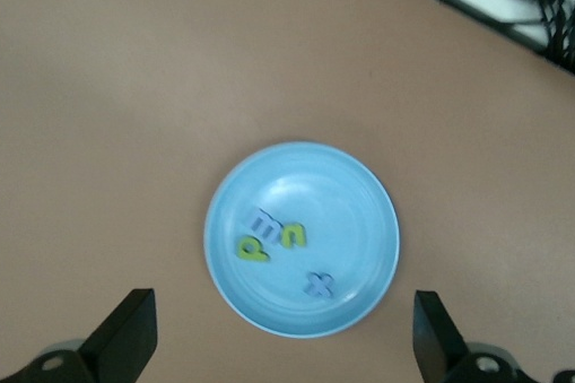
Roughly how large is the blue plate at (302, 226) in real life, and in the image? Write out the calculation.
Actual span ≈ 20.0 cm
Edge pixels: (302, 142), (302, 337)
Span in the image = 337 - 142 = 195 px
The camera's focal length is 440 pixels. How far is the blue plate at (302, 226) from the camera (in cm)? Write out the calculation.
Depth = focal length · actual span / span in the image = 440 · 20.0 / 195 = 45.1 cm
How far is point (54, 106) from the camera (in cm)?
48.2
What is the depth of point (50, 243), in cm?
47.6
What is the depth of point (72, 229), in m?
0.477
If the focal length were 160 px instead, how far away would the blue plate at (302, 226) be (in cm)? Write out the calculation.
Depth = focal length · actual span / span in the image = 160 · 20.0 / 195 = 16.4 cm
